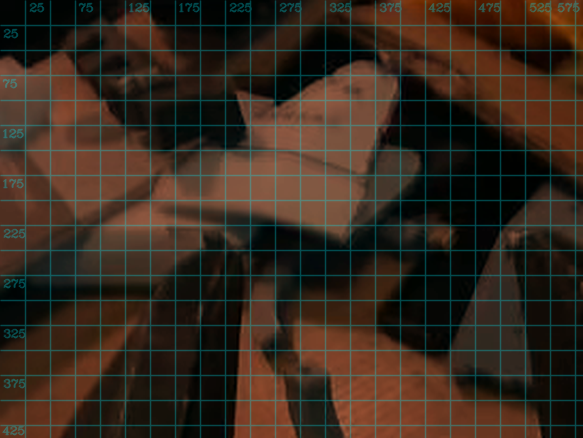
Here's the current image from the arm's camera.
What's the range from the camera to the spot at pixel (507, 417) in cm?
About 25.1 cm from the camera.
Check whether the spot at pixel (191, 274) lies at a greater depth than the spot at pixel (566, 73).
no
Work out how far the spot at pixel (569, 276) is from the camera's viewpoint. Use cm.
The depth is 9.5 cm.
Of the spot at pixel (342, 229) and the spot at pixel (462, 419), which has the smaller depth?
I'd say the spot at pixel (462, 419).
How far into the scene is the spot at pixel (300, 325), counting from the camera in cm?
Around 30.8 cm.
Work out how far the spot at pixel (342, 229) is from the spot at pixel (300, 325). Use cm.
They're about 3.7 cm apart.
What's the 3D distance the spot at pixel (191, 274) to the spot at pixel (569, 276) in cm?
I'd say 4.2 cm.
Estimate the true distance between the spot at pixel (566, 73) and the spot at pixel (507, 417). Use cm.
14.2 cm or so.
